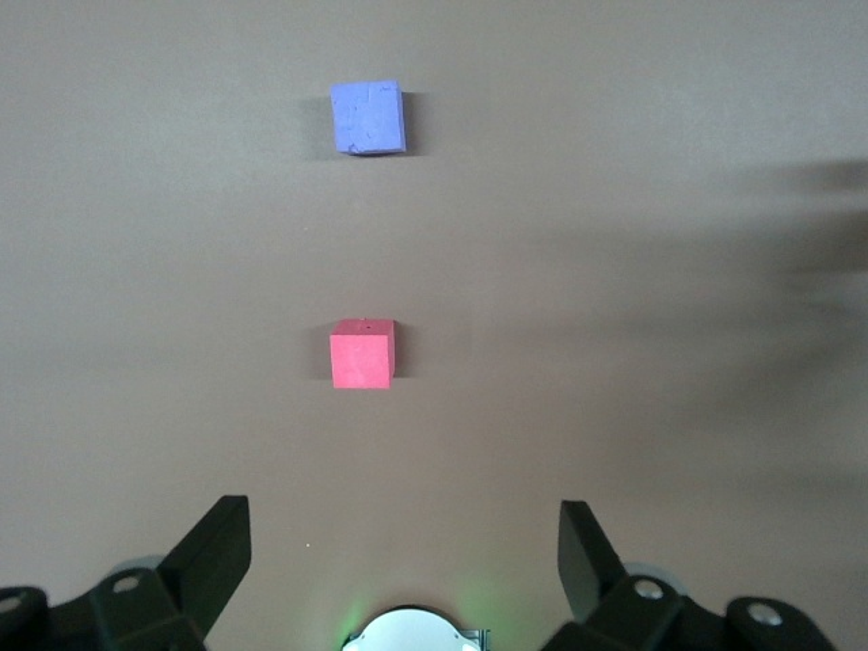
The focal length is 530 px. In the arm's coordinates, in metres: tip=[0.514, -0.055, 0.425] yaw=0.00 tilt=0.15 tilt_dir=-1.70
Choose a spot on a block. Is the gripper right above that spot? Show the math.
Block: at (366, 107)
Going straight down, the gripper lands at: (436, 294)
Offset right in the image ≈ -0.057 m
Offset up in the image ≈ 0.185 m
Image right, in the arm's axes = (cos(yaw), sin(yaw)) = (cos(0.00), sin(0.00)) = (1.000, 0.000)
Image up, in the arm's axes = (-sin(yaw), cos(yaw)) = (0.000, 1.000)
Move = offset right * image right + offset up * image up = -0.057 * (1.000, 0.000) + 0.185 * (0.000, 1.000) = (-0.057, 0.185) m
New position = tip + move = (0.514, -0.055) + (-0.057, 0.185) = (0.457, 0.130) m
Distance to move = sqrt((-0.057)^2 + 0.185^2) = 0.194 m
Lined up (within 0.02 m)? 0.194 >= 0.02, so no
